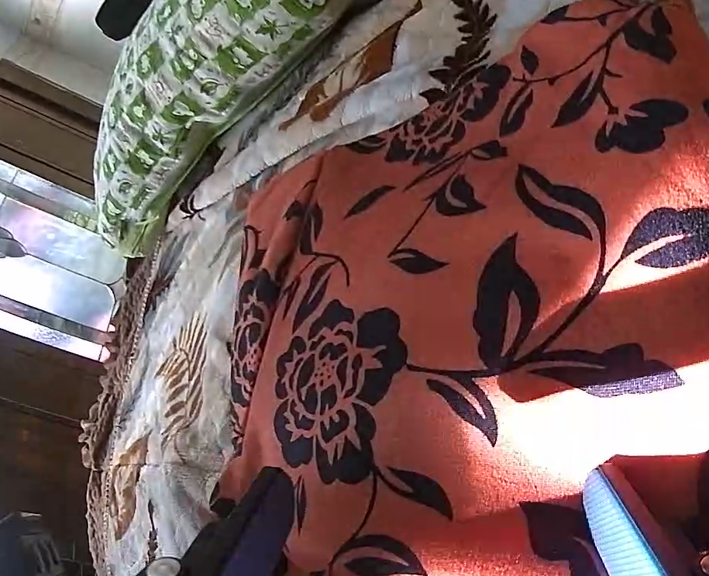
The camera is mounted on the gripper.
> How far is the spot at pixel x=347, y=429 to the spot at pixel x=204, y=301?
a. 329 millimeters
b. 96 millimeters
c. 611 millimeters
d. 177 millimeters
a
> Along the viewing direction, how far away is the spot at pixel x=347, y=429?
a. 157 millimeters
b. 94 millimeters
a
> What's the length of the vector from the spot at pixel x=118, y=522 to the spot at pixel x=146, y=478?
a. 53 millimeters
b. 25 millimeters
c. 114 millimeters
c
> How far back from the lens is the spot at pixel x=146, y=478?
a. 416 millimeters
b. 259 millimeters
a
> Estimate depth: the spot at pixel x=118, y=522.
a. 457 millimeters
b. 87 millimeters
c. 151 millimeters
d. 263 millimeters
a
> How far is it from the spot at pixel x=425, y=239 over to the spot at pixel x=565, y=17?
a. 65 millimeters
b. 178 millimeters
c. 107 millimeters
c
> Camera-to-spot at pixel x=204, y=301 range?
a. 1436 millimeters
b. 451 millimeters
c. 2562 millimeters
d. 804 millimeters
b
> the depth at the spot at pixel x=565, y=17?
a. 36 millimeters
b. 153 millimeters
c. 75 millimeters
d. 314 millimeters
b
